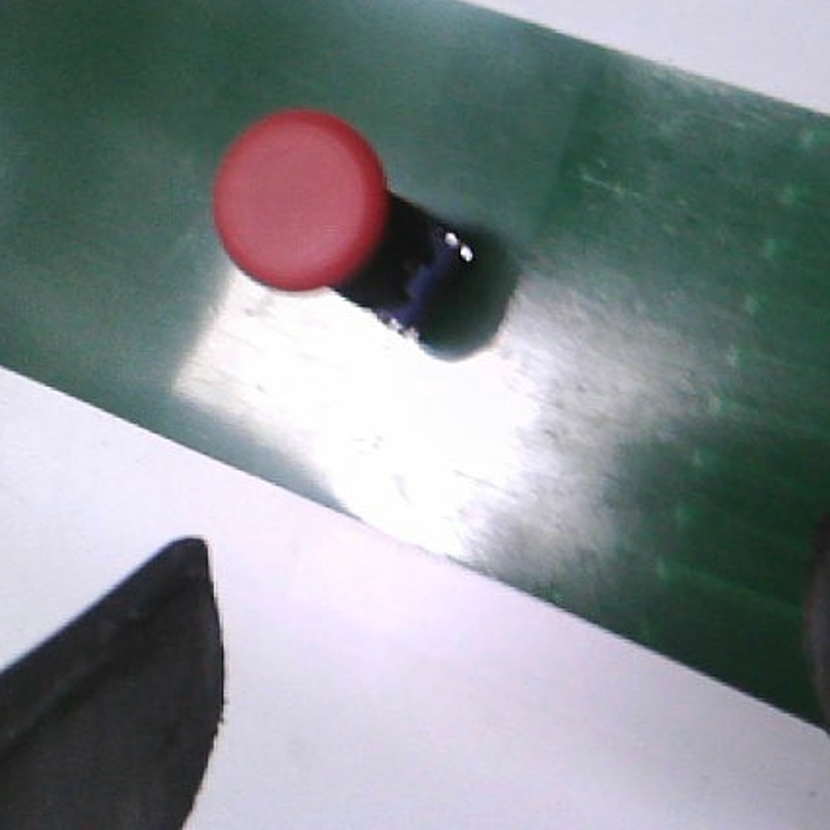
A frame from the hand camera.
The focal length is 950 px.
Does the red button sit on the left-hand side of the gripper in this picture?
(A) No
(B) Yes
(B) Yes
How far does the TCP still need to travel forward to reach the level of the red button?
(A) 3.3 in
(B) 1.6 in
(A) 3.3 in
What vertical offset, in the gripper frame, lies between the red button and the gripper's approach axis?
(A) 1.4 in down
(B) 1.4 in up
(B) 1.4 in up
